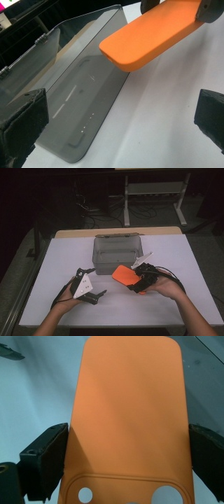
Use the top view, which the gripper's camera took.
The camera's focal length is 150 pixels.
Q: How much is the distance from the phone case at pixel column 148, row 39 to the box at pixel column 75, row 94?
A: 10.0 centimeters
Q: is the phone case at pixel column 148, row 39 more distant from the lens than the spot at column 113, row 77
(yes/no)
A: No
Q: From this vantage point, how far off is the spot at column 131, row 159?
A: 16.8 centimeters
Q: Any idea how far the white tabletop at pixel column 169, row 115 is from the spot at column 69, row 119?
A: 11.9 centimeters
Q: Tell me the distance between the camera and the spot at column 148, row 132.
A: 18.2 centimeters
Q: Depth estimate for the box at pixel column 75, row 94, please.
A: 17.3 centimeters
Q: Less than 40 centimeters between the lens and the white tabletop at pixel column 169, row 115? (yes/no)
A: Yes
